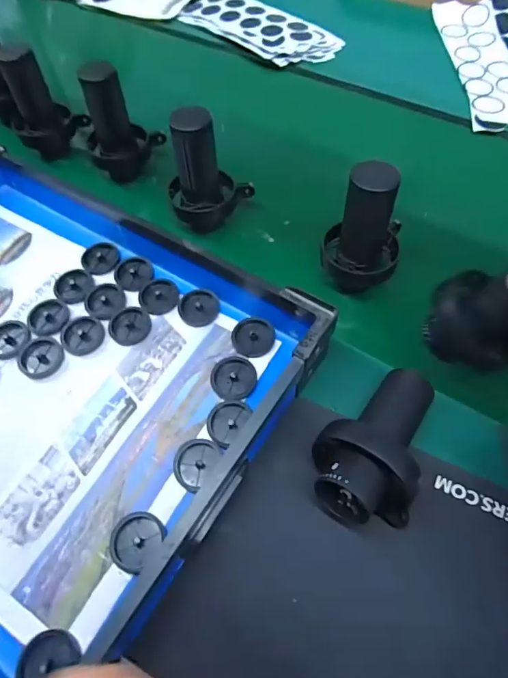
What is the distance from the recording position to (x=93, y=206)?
2.025 ft

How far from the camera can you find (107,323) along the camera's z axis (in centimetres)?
56.5

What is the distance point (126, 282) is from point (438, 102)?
25.32 inches

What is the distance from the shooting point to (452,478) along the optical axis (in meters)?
0.456

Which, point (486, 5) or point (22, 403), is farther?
point (486, 5)

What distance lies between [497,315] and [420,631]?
0.294 m

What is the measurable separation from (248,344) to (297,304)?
91 mm

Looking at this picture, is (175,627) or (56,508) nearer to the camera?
(175,627)

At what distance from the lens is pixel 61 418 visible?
1.667 feet

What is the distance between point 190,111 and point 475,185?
0.525m

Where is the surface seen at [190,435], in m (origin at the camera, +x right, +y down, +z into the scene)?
(-0.071, 0.108, 0.488)

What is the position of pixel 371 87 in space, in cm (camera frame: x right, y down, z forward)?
(22.3, -47.8, 83.3)

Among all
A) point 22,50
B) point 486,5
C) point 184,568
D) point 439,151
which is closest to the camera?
point 184,568

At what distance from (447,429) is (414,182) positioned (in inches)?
20.47

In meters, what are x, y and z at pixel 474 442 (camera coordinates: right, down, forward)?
(0.249, 0.117, 0.496)

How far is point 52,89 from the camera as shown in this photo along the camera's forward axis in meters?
1.320

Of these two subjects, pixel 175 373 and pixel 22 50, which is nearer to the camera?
pixel 175 373

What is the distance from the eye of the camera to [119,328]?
1.842 ft

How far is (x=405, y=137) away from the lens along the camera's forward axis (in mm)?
803

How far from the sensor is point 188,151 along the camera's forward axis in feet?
1.811

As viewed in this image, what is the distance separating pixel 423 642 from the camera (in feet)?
1.280

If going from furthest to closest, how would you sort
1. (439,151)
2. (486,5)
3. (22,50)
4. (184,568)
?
(486,5) > (439,151) > (22,50) > (184,568)

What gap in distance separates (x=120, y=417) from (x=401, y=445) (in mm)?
306
